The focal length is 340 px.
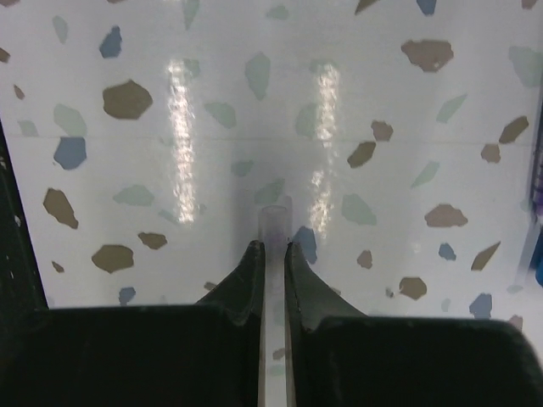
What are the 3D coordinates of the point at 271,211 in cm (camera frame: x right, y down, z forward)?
(-0.3, 0.1, 15.0)

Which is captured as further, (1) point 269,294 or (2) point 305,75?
(1) point 269,294

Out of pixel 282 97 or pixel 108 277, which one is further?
pixel 108 277

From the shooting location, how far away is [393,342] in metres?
0.032

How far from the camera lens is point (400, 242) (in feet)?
0.521

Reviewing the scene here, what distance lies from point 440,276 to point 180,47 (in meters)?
0.158

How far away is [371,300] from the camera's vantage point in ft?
0.555

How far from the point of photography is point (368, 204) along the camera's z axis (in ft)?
0.497

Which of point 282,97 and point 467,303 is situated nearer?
point 282,97

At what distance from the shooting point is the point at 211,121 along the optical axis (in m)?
0.135

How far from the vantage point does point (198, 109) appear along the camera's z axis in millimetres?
133

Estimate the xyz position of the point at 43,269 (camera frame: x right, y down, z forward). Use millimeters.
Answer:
(-109, 28, 153)

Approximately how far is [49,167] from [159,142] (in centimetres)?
4.8

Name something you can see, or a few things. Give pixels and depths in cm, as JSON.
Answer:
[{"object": "thin pale pen", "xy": [273, 222], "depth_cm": 15.1}]

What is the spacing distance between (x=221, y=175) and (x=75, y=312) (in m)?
0.112

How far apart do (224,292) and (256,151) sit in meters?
0.070

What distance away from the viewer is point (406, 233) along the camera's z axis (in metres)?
0.157

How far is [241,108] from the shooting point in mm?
134
